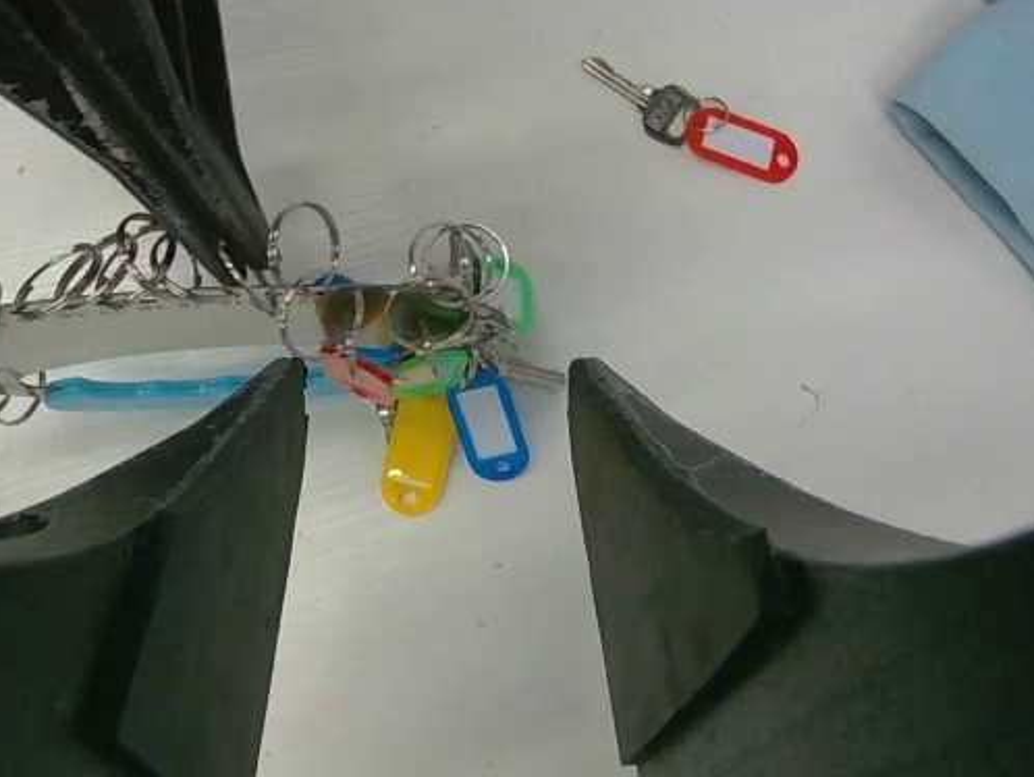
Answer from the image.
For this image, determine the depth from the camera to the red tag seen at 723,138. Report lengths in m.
roughly 0.325 metres
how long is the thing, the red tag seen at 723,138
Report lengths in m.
roughly 0.048 metres
